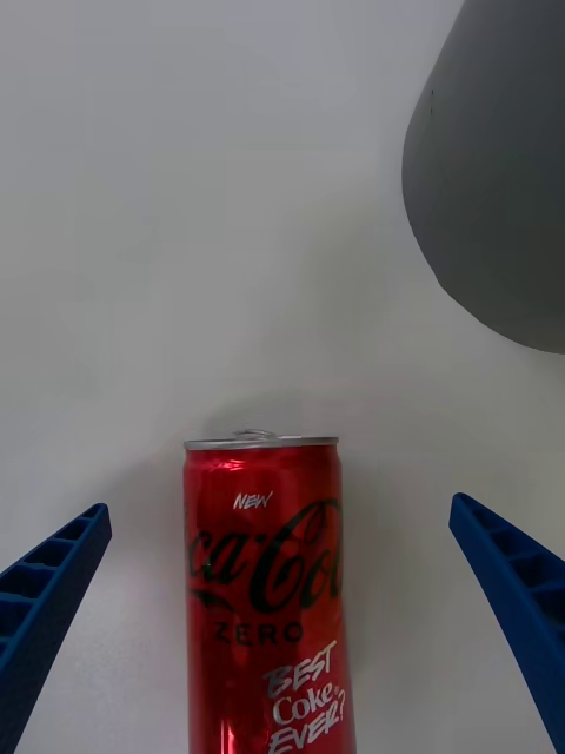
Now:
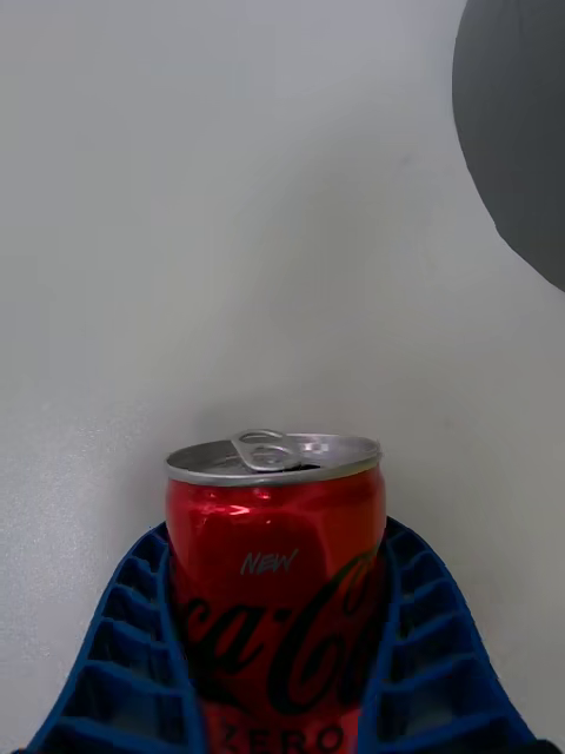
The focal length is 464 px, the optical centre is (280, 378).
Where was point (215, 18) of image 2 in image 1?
[223, 128]
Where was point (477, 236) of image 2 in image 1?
[423, 287]
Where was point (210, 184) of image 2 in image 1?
[215, 247]
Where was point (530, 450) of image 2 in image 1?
[468, 457]
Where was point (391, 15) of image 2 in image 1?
[355, 125]
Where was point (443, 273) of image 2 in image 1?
[395, 316]
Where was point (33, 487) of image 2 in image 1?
[71, 474]
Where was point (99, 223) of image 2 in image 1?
[131, 275]
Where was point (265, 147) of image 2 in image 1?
[258, 220]
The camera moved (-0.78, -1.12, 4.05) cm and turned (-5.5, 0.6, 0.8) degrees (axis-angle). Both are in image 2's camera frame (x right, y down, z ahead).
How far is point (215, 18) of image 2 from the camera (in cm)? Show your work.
In image 1: (223, 128)
Lens distortion: small
Corrected for the turn = (223, 128) rotated by (5.5, -0.6, -0.8) degrees = (210, 68)
Shift in y = 68 - 18 = 50 px
Pixels from centre = 68 - 378 = -310 px
Depth = (focal length * move down - pixels from centre * move ahead) / shift = (464 * (-1.12) - (-310) * 4.05) / 50 = (-519.68 - (-1255.5)) / 50 = 735.82 / 50 = 14.7 cm
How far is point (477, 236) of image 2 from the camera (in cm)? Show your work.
In image 1: (423, 287)
Lens distortion: small
Corrected for the turn = (423, 287) rotated by (5.5, -0.6, -0.8) degrees = (419, 238)
Shift in x = 419 - 477 = -58 px
Pixels from centre = 419 - 280 = 139 px
Depth = (focal length * move right - pixels from centre * move ahead) / shift = (464 * (-0.78) - 139 * 4.05) / (-58) = (-361.92 - 562.95) / (-58) = -924.87 / (-58) = 15.9 cm
